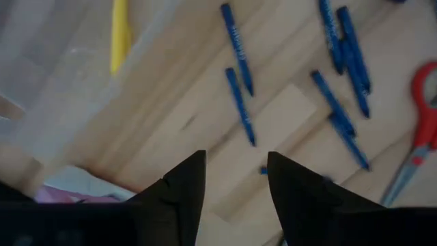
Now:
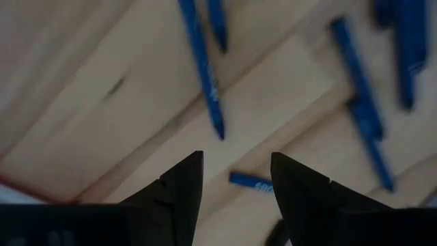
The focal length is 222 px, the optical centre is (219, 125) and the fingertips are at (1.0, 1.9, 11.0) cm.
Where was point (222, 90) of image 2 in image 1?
[252, 117]
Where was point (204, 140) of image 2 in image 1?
[243, 148]
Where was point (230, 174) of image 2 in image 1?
[261, 169]
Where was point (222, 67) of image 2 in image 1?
[251, 105]
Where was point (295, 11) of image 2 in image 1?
[290, 70]
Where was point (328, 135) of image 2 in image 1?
[319, 138]
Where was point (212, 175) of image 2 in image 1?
[248, 171]
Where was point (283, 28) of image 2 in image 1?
[284, 79]
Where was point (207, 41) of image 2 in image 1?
[242, 92]
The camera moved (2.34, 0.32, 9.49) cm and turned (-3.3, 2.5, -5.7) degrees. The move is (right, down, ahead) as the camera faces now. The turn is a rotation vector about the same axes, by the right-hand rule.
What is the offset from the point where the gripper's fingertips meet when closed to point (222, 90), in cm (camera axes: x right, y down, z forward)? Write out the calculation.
Same point in image 1: (252, 117)
Lens distortion: small
With the camera's turn undone = (252, 117) rotated by (3.3, -2.5, 5.7) degrees = (244, 107)
Disparity in x = 244 − 222 = 22 px
Pixels from centre = 244 − 219 = 25 px
Depth = (focal length × move right − pixels from centre × move ahead) / disparity = (222 × 2.34 − 25 × 9.49) / 22 = (519.48 − 237.25) / 22 = 282.23 / 22 = 12.8 cm
Right of the camera = (x − centre x) × depth / focal length = (222 − 219) × 12.8 / 222 = 0.2 cm
Down from the camera = (y − centre y) × depth / focal length = (90 − 125) × 12.8 / 222 = -2.0 cm
From the fingertips = (right, down, depth) − fingertips = (0.2, -2.0, 12.8) − (1.0, 1.9, 11.0) = (-0.8, -3.9, 1.8) cm
Between the fingers? no
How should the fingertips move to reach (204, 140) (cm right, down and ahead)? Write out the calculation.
Same point in image 1: (243, 148)
Lens distortion: small
With the camera's turn undone = (243, 148) rotated by (3.3, -2.5, 5.7) degrees = (231, 137)
Disparity in x = 231 − 204 = 27 px
Pixels from centre = 231 − 219 = 12 px
Depth = (focal length × move right − pixels from centre × move ahead) / disparity = (222 × 2.34 − 12 × 9.49) / 27 = (519.48 − 113.88) / 27 = 405.6 / 27 = 15.0 cm
Right of the camera = (x − centre x) × depth / focal length = (204 − 219) × 15.0 / 222 = -1.0 cm
Down from the camera = (y − centre y) × depth / focal length = (140 − 125) × 15.0 / 222 = 1.0 cm
From the fingertips = (right, down, depth) − fingertips = (-1.0, 1.0, 15.0) − (1.0, 1.9, 11.0) = (-2.0, -0.9, 4.0) cm
Between the fingers? no
